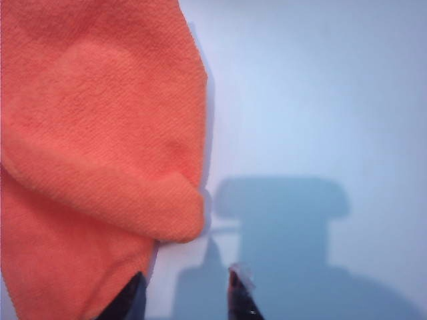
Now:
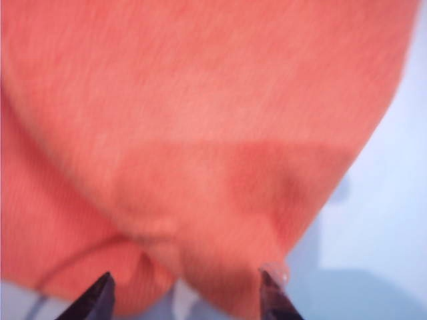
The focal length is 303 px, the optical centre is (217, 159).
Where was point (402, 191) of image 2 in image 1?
[248, 129]
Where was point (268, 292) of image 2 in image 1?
on the gripper
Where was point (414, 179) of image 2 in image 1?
[254, 119]
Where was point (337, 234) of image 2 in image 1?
[211, 172]
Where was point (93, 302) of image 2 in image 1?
on the gripper
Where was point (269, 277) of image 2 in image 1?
on the gripper
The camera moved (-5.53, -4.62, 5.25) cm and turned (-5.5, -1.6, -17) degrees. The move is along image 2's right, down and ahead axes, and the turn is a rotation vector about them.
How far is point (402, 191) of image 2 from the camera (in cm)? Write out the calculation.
Match in image 1: (248, 129)
Lens distortion: small
Corrected for the turn = (248, 129) rotated by (5.5, 1.6, 17) degrees = (269, 111)
Shift in x = 269 - 402 = -133 px
Pixels from centre = 269 - 217 = 52 px
Depth = (focal length × move right - pixels from centre × move ahead) / shift = (303 × (-5.53) - 52 × 5.25) / (-133) = (-1675.59 - 273) / (-133) = -1948.59 / (-133) = 14.7 cm
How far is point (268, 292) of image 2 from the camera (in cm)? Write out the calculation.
Match in image 1: it moves with the camera, so can't triangulate
Depth by eye ≈ 8.8 cm
